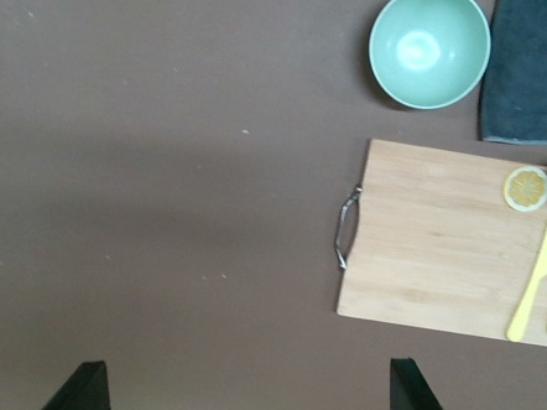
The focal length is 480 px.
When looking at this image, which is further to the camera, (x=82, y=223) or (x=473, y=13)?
(x=82, y=223)

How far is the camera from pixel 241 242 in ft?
2.06

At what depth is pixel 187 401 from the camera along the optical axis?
686 millimetres

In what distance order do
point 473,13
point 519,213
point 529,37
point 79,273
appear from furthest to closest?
point 79,273 → point 519,213 → point 529,37 → point 473,13

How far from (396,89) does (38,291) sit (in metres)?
0.53

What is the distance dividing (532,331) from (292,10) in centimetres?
52.2

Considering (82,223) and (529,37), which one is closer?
(529,37)

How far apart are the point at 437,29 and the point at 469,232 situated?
255 millimetres

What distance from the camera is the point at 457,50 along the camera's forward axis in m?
0.55

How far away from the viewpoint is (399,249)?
0.62 m

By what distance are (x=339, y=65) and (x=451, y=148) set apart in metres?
0.17

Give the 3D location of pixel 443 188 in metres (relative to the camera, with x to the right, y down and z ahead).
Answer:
(0.214, -0.020, 0.597)

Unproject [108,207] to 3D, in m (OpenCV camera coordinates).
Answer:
(-0.213, 0.003, 0.622)

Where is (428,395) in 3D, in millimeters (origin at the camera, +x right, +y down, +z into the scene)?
(40, 50, 125)

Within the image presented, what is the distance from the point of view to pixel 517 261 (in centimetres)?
61.6

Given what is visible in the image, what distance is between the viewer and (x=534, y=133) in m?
0.58

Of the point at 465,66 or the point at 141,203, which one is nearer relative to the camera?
the point at 465,66

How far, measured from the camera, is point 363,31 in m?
0.56

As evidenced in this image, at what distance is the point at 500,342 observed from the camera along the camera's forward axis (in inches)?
25.64

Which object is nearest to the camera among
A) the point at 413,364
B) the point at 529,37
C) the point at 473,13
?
the point at 413,364

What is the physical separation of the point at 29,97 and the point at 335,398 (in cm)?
57.0

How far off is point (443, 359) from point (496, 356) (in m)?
0.07

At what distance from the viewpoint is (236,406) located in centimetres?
68.6
